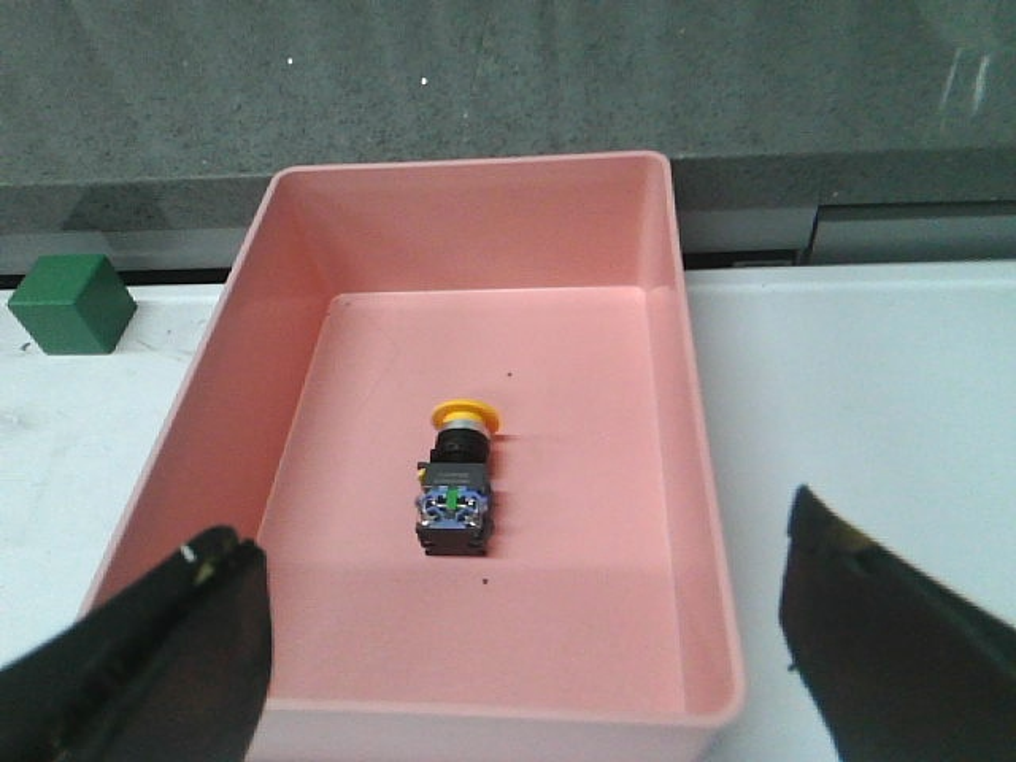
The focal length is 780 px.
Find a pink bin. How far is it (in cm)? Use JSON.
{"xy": [392, 289], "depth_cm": 53.7}
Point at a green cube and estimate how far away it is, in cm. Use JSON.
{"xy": [72, 302], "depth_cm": 49.8}
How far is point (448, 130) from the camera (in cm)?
51.0
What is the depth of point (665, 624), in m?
0.362
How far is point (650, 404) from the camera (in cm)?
45.3
